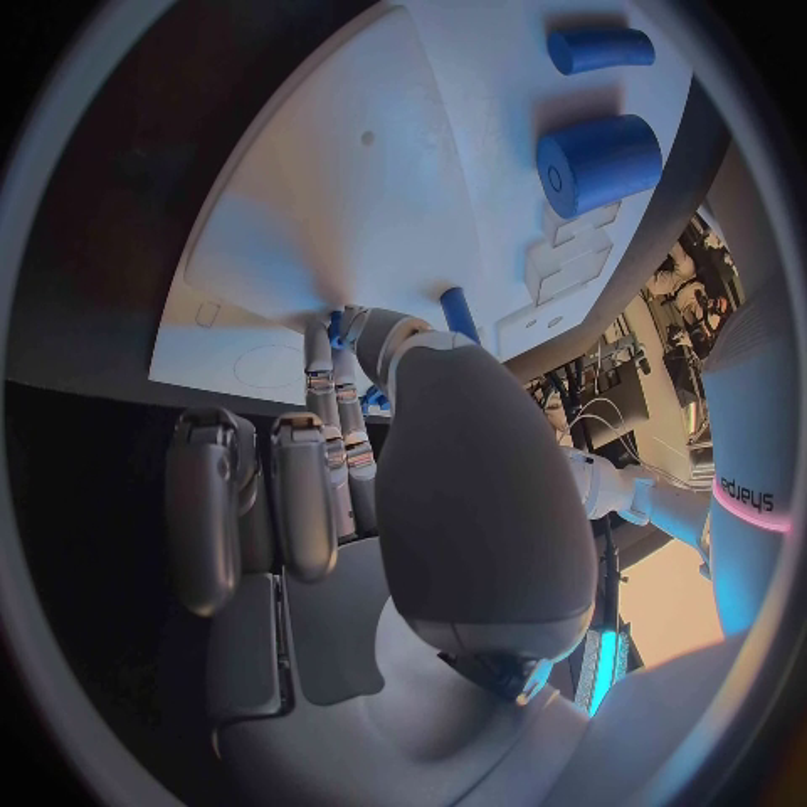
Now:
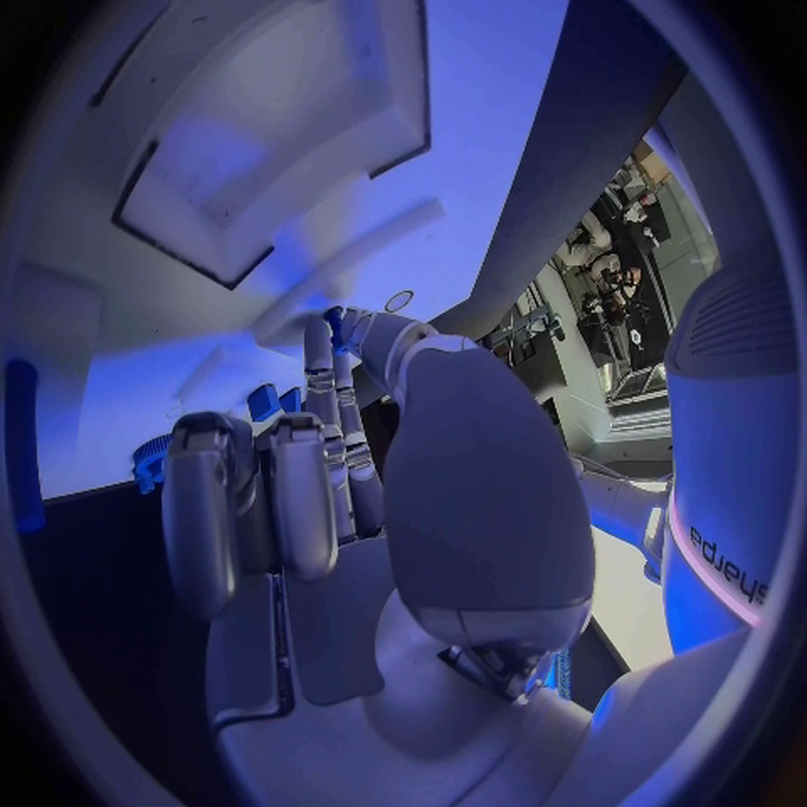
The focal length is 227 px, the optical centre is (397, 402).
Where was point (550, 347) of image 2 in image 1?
[635, 378]
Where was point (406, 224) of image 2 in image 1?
[571, 288]
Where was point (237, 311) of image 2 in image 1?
[503, 312]
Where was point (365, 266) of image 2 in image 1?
[552, 304]
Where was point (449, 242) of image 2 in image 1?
[582, 294]
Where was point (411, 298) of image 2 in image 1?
[557, 321]
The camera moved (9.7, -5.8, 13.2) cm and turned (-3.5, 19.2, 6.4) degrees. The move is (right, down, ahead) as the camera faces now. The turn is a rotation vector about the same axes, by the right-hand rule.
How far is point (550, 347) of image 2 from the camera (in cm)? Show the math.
Match in image 1: (635, 378)
Lens distortion: too large to triangulate
Depth by eye ≈ 126.3 cm
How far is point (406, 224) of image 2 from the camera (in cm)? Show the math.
Match in image 1: (571, 288)
Lens distortion: too large to triangulate
Depth by eye ≈ 9.5 cm
